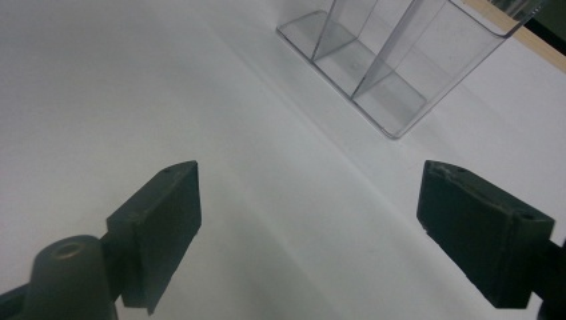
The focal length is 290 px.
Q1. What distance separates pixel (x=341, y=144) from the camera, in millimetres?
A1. Roughly 187 millimetres from the viewpoint.

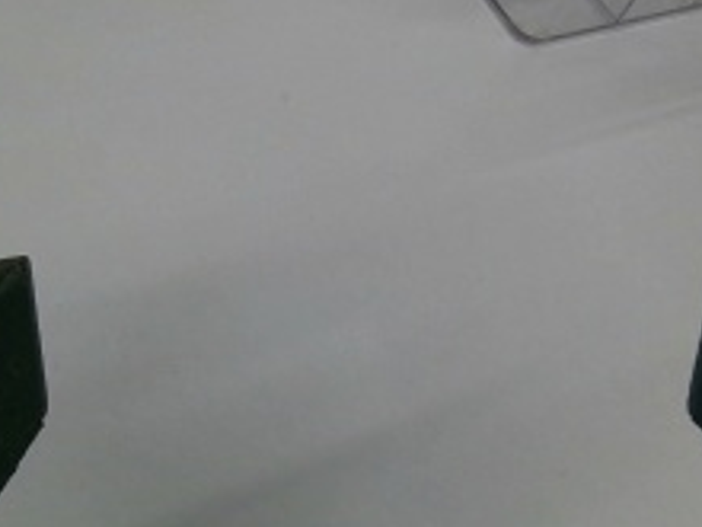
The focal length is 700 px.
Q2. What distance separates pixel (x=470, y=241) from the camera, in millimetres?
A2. Roughly 201 millimetres from the viewpoint.

